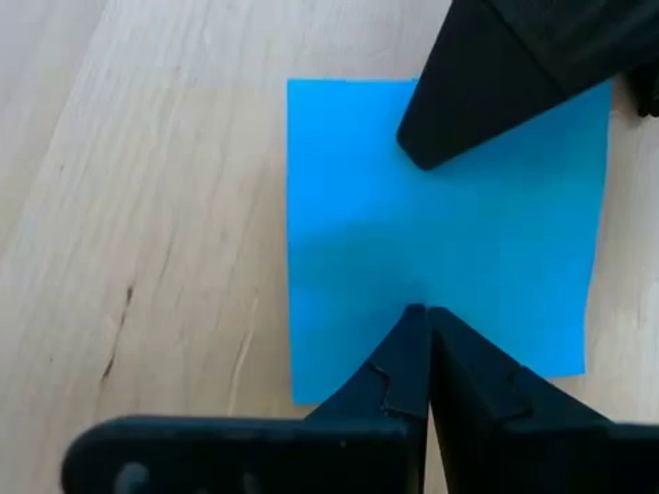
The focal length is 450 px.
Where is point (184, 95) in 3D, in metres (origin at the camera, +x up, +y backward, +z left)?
(0.044, -0.133, 0.041)

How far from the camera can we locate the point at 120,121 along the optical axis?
13.0 cm

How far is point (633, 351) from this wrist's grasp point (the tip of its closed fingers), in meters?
0.068

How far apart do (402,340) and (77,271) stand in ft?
0.301

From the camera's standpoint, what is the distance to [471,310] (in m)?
0.106

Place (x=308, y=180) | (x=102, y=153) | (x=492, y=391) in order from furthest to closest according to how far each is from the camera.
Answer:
1. (x=102, y=153)
2. (x=308, y=180)
3. (x=492, y=391)

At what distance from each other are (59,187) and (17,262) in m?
0.022

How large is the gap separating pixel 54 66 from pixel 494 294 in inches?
5.28

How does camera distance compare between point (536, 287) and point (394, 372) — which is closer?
point (394, 372)

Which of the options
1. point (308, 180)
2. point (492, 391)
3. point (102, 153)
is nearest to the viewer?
point (492, 391)

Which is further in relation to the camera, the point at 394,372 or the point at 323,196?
the point at 323,196

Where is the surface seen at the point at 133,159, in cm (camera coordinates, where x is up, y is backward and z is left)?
(2.4, -13.0, 5.4)

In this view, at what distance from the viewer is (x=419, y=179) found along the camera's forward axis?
0.341 ft

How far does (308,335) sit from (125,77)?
0.090 meters

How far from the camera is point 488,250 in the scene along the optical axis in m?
0.105

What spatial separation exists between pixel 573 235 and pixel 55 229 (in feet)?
0.442

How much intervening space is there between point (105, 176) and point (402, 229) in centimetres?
8.4

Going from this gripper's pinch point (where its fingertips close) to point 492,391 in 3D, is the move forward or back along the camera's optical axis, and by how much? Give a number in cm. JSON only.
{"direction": "back", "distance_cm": 4.6}

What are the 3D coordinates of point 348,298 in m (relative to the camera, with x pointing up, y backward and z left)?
(-0.012, -0.108, -0.005)

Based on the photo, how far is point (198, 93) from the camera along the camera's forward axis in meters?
0.134

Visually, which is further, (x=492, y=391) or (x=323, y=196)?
(x=323, y=196)

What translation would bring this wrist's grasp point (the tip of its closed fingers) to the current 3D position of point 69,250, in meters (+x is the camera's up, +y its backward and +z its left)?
(0.019, -0.017, 0.090)

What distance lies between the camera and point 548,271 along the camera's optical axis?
105 millimetres

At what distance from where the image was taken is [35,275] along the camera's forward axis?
12.4cm

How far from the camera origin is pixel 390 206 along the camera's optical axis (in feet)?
0.345

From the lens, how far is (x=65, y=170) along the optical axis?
0.127 meters

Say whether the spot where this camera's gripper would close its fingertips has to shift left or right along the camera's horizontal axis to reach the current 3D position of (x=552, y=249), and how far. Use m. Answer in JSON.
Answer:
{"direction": "right", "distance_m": 0.035}
